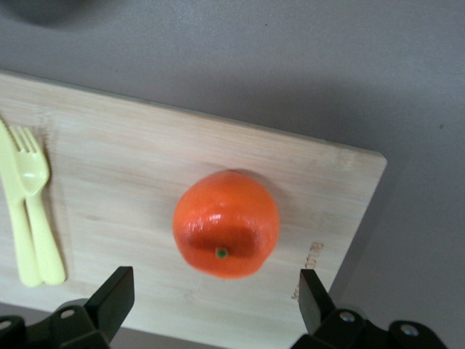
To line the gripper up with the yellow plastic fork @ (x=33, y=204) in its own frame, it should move 0.16 m to the left and 0.03 m up.
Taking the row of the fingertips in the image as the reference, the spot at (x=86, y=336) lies below it.
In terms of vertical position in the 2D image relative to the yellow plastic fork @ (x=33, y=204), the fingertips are further down.
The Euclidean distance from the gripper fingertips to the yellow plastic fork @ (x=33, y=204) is 0.18 m.
